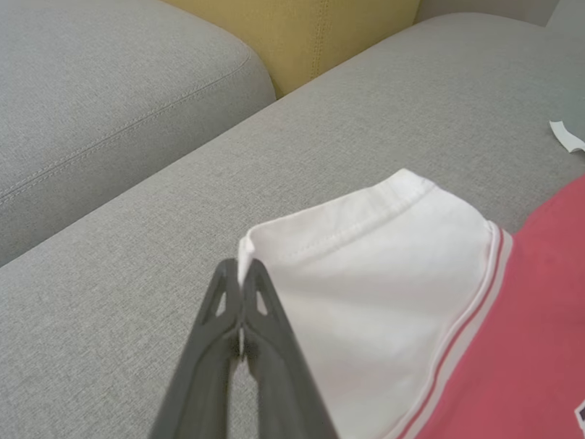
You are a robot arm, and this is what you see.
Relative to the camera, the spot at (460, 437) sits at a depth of 17.3 cm.
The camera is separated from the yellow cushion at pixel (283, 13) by 53.4 cm.
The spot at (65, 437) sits 16.0 cm from the camera.
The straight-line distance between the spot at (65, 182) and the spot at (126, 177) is 6.9 cm.
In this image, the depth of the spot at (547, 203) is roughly 27.9 cm.
